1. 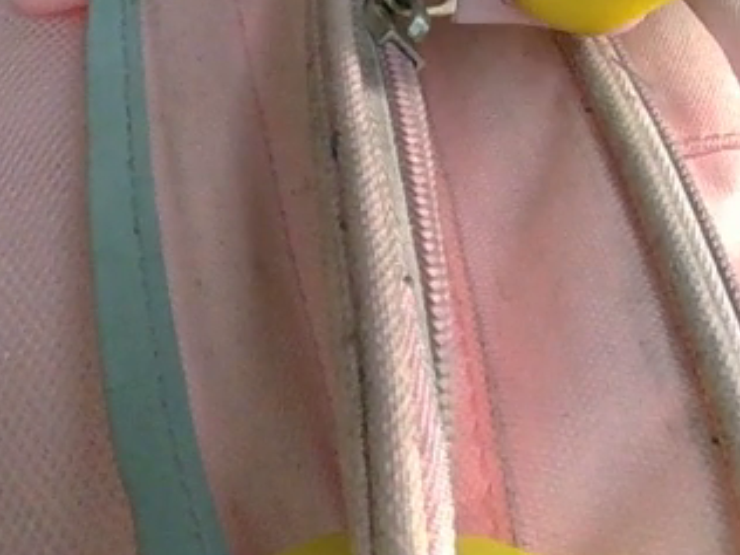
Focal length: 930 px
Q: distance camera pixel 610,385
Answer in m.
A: Its depth is about 0.111 meters.
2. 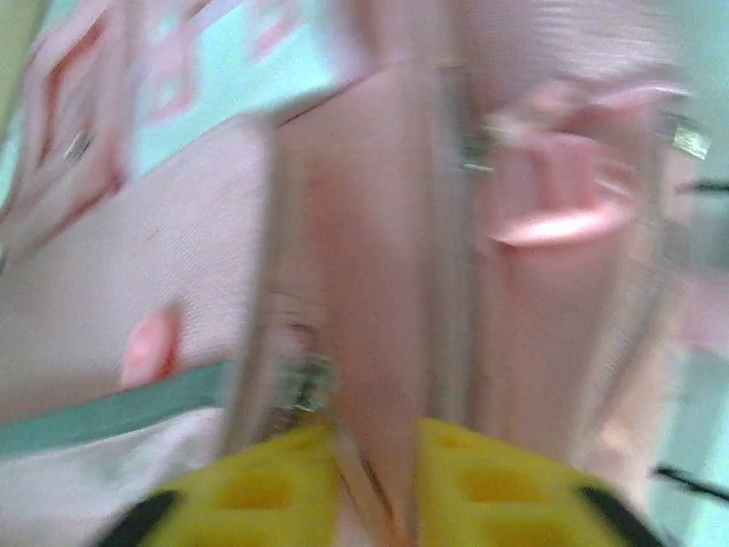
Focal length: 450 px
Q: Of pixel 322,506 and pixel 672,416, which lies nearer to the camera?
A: Looks like pixel 322,506.
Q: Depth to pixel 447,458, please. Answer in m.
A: About 0.072 meters from the camera.
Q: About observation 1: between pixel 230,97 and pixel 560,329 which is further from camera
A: Pixel 230,97 is deeper.
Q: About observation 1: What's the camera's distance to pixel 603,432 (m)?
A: Roughly 0.108 meters from the viewpoint.
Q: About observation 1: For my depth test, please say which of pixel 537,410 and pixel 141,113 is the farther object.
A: Pixel 141,113 sits farther back.
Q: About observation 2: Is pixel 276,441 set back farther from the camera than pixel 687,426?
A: No.
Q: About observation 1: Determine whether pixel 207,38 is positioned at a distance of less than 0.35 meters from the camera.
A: Yes.
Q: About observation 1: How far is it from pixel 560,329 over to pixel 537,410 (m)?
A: It's about 0.011 meters.
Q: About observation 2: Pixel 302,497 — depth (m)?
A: 0.063 meters from the camera.
